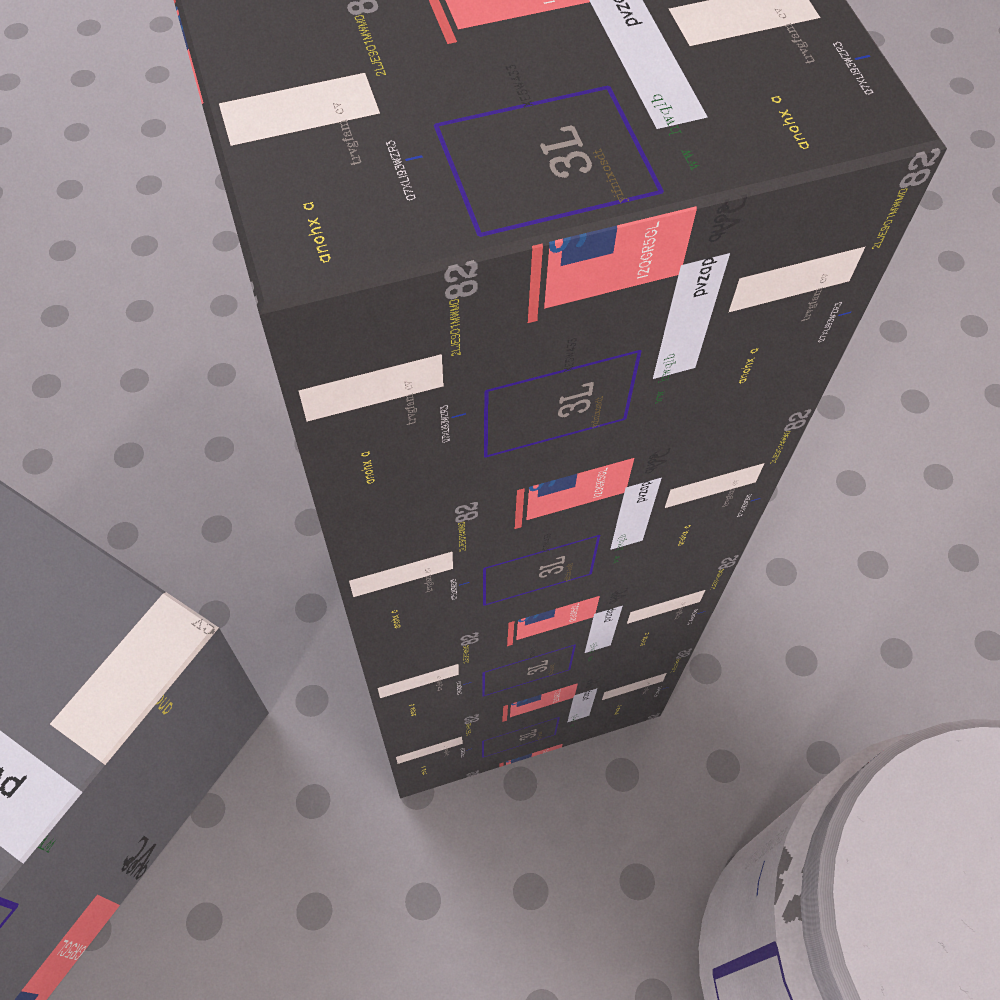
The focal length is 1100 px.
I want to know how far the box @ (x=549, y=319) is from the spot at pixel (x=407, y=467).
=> ~0.029 meters.
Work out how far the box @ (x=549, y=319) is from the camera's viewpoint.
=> ~0.120 meters.
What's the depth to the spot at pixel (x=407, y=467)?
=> ~0.138 meters.
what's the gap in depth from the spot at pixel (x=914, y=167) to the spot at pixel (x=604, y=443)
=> ~0.033 meters.
